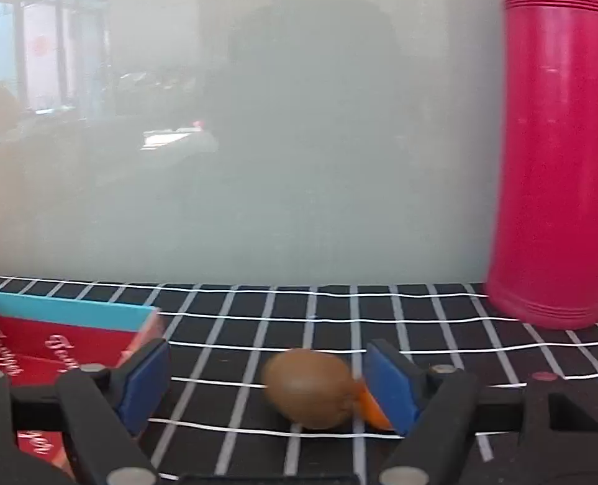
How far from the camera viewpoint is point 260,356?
0.348m

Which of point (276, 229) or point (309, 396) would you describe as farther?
point (276, 229)

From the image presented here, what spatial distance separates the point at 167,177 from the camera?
47.8 centimetres

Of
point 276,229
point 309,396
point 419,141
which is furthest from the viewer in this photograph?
point 276,229

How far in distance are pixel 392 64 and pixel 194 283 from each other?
29.8cm

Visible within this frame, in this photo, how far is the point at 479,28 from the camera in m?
0.402

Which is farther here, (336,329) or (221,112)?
(221,112)

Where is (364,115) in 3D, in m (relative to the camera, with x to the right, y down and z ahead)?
(0.065, -0.125, 0.442)

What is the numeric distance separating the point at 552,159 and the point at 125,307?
0.350m

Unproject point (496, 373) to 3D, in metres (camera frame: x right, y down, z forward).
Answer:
(0.148, 0.097, 0.314)

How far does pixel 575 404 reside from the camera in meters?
0.076

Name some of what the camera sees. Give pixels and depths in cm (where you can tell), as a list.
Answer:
- kiwi [310,394]: 25.3 cm
- checked desk [590,376]: 29.3 cm
- small orange fruit [369,408]

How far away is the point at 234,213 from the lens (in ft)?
1.593

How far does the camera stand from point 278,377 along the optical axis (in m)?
0.268

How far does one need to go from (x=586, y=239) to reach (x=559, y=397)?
327 mm

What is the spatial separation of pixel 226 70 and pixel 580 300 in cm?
40.0

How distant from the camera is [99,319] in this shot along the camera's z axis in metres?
0.307

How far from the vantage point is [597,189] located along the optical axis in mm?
328
